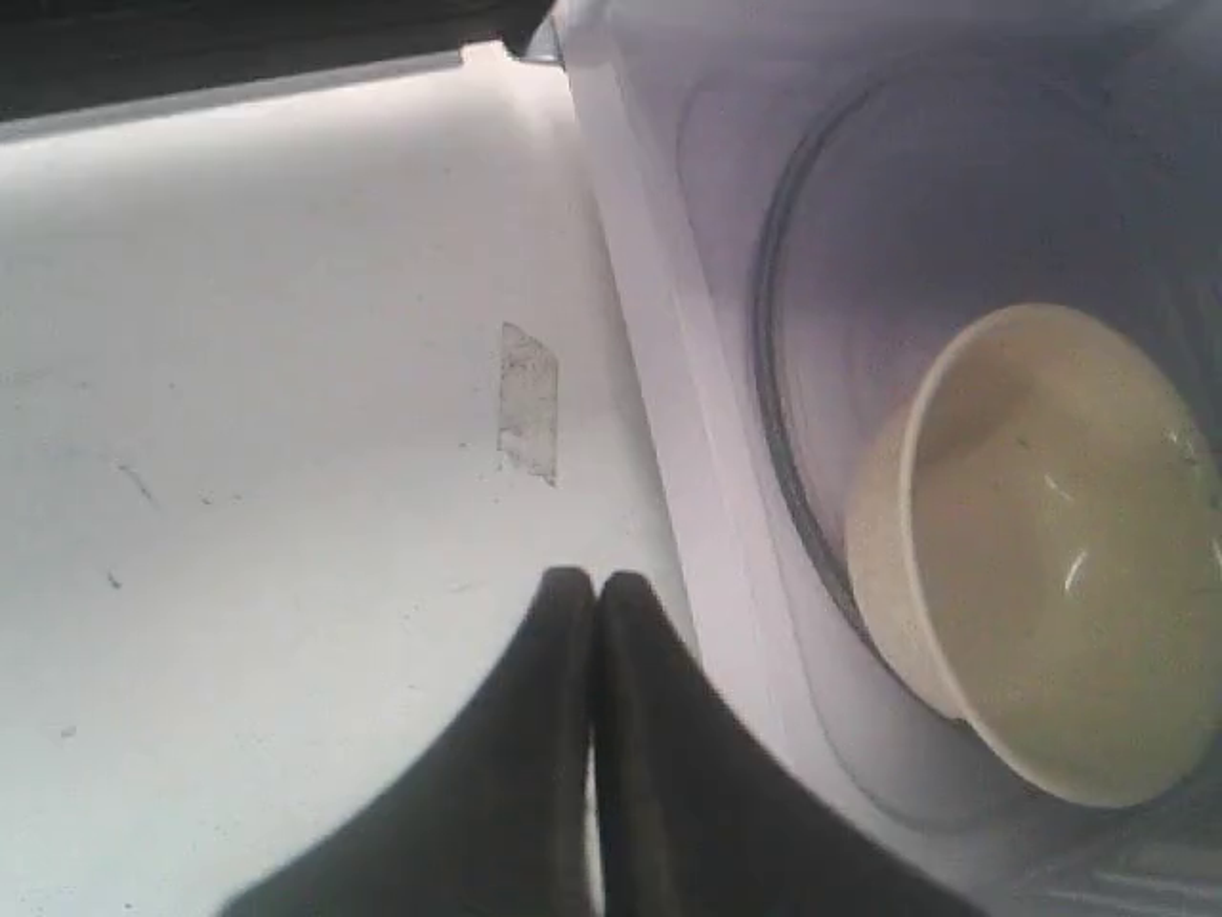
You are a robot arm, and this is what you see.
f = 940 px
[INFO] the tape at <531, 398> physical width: 1.9 centimeters
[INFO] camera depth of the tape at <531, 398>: 30.5 centimeters
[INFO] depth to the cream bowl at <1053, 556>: 31.8 centimeters
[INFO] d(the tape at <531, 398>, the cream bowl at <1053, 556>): 18.2 centimeters
